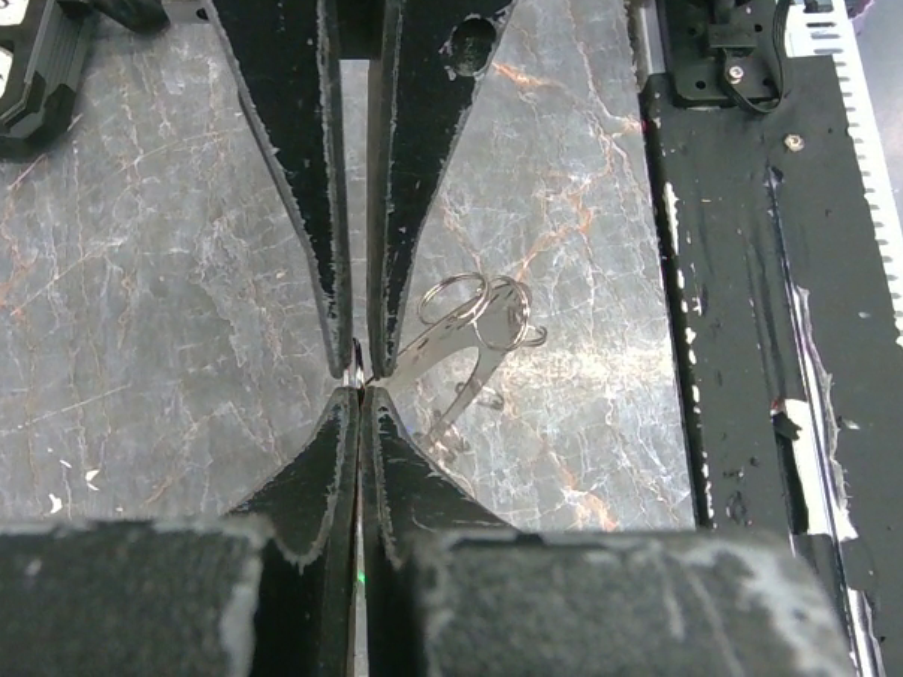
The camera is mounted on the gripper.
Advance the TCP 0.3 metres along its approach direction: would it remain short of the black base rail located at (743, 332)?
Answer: no
